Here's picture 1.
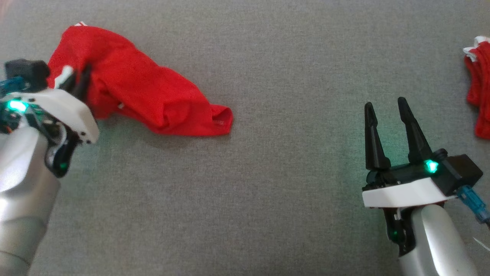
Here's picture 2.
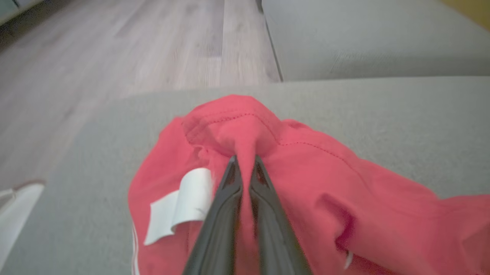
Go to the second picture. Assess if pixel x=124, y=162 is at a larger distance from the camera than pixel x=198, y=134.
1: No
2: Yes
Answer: 2: Yes
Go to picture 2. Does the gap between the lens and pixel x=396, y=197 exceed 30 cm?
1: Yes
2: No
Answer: 2: No
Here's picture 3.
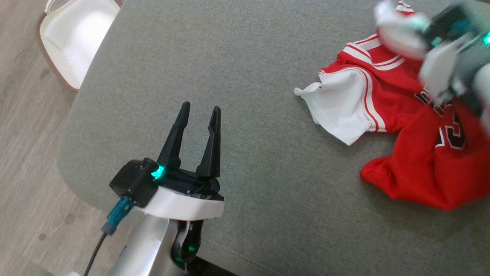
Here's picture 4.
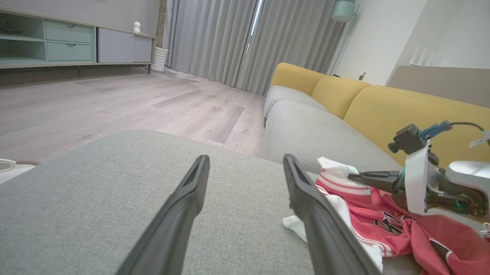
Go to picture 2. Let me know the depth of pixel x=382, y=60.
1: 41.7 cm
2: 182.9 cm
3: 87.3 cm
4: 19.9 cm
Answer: 1: 41.7 cm
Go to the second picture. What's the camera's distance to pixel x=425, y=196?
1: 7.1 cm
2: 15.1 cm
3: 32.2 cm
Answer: 2: 15.1 cm
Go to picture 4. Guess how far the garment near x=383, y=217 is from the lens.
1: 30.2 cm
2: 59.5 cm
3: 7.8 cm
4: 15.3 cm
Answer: 1: 30.2 cm
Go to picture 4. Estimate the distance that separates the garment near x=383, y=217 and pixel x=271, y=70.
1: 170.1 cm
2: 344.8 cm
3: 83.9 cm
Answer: 2: 344.8 cm
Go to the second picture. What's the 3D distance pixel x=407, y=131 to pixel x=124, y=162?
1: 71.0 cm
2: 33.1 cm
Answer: 2: 33.1 cm
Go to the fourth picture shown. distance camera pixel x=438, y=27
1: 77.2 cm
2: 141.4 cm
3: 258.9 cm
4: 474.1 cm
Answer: 2: 141.4 cm
